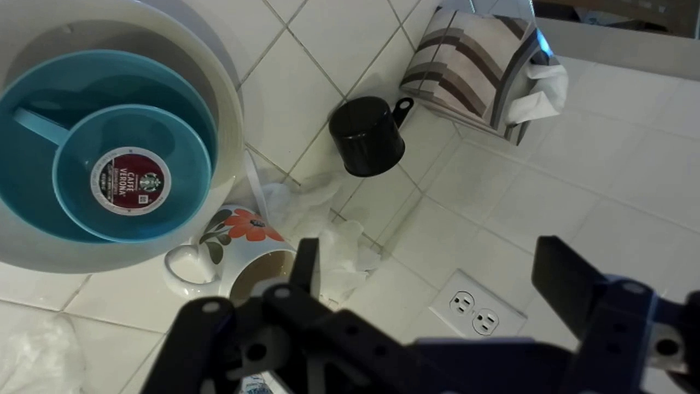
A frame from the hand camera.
### Point to the striped tissue box.
(x=465, y=65)

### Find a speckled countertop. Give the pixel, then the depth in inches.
I don't see the speckled countertop anywhere in the frame.

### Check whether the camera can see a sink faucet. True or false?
false

### At which pixel can you see the teal cup, and how far away, in inches?
(x=186, y=137), 12.4 in

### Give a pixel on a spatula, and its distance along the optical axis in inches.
I don't see any spatula in this image.

